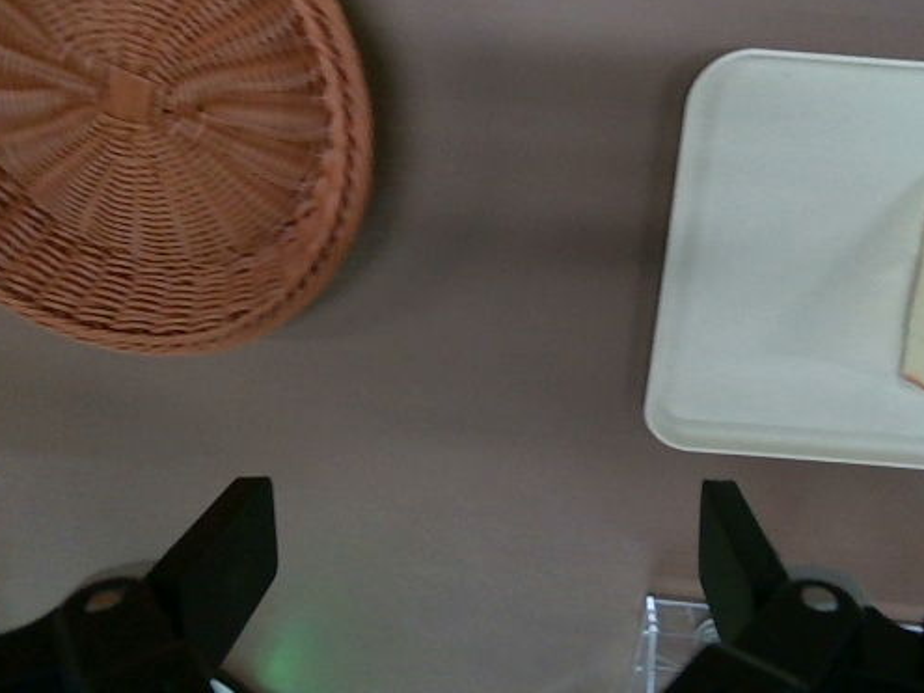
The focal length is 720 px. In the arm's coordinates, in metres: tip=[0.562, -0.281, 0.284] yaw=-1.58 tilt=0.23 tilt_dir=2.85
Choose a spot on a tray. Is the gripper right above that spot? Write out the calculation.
Tray: at (785, 265)
Going straight down, the gripper lands at: (555, 161)
Gap right in the image ≈ 0.141 m
Gap up in the image ≈ -0.064 m
Image right, in the arm's axes = (cos(yaw), sin(yaw)) = (cos(-1.58), sin(-1.58)) = (-0.009, -1.000)
Image up, in the arm's axes = (-sin(yaw), cos(yaw)) = (1.000, -0.009)
Move = gap right · image right + gap up · image up = 0.141 · (-0.009, -1.000) + (-0.064) · (1.000, -0.009) = (-0.065, -0.140) m
Goal = tip + move = (0.562, -0.281) + (-0.065, -0.140) = (0.497, -0.421) m
Distance to move = √((-0.065)² + (-0.140)²) = 0.154 m
Lined up (within 0.02 m)? 0.154 ≥ 0.02, so no
